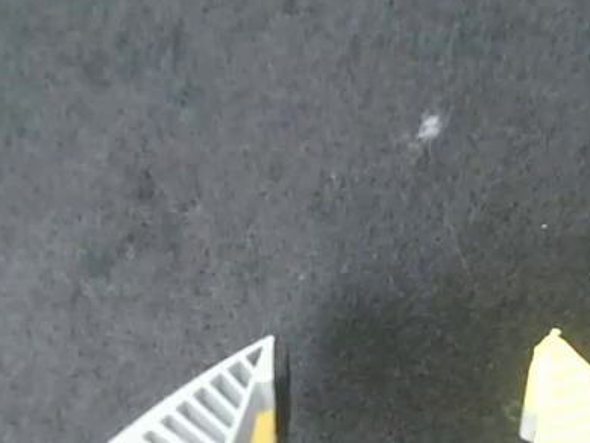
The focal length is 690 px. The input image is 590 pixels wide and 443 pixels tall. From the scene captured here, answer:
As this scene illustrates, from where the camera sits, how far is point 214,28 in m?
0.138

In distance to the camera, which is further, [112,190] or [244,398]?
[112,190]

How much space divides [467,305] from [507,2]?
0.058m

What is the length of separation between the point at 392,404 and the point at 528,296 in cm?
3.4

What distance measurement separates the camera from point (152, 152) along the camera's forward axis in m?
0.140

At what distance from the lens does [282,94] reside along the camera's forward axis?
137mm

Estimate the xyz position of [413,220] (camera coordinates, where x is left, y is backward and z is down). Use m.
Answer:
(-0.023, -0.135, 0.000)

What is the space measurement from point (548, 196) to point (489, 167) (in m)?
0.013

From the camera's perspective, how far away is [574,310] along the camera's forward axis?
5.19 inches

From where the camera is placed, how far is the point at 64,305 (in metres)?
0.144

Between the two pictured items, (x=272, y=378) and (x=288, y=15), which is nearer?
(x=272, y=378)

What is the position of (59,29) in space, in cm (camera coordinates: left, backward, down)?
(4.7, -14.1, -3.8)

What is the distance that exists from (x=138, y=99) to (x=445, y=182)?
0.207 feet

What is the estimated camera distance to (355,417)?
137mm

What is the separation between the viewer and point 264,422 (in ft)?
0.367

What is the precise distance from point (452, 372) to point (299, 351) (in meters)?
0.031

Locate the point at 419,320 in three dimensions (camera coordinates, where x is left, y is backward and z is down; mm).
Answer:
(-25, -135, 20)

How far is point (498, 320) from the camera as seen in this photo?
0.134 metres

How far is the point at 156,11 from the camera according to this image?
13.9cm

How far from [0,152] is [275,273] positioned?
0.061m
